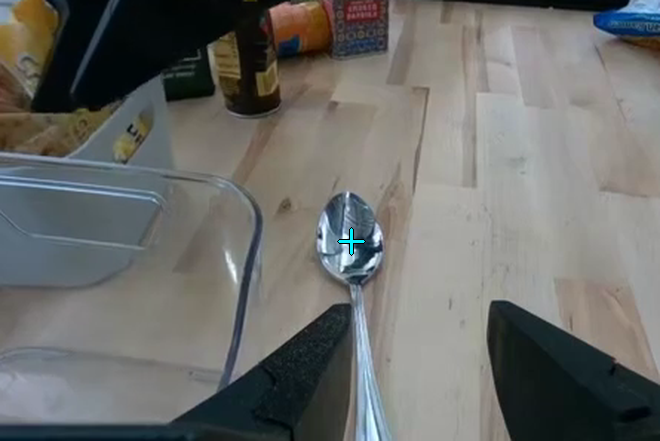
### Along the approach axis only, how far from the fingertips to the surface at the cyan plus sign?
16 cm.

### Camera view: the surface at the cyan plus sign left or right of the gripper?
Hmm, left.

